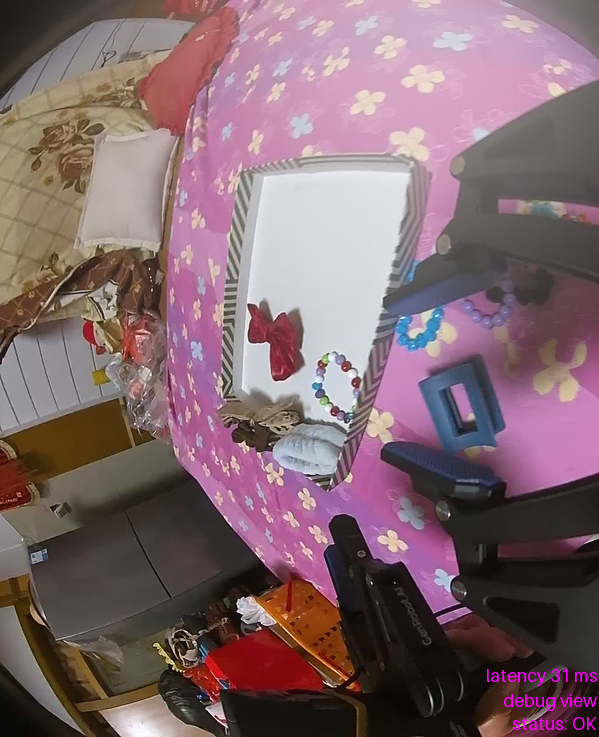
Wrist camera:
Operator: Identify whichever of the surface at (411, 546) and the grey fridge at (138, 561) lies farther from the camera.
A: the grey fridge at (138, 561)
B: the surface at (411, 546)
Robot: A: the grey fridge at (138, 561)
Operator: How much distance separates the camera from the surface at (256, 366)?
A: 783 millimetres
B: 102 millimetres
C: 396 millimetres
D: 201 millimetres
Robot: C: 396 millimetres
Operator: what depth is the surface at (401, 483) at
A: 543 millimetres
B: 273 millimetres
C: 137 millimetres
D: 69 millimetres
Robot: B: 273 millimetres
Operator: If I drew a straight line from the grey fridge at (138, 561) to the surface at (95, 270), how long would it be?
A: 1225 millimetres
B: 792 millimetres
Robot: A: 1225 millimetres
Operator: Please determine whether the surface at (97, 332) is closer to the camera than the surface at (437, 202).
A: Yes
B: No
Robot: B: No
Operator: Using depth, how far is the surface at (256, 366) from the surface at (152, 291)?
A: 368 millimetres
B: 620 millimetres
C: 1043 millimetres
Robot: B: 620 millimetres
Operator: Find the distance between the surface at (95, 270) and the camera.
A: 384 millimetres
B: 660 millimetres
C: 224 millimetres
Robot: B: 660 millimetres
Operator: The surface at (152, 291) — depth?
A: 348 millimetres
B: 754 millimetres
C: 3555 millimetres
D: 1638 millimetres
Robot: B: 754 millimetres
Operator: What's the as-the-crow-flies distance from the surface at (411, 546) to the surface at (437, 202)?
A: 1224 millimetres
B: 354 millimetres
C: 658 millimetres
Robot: B: 354 millimetres
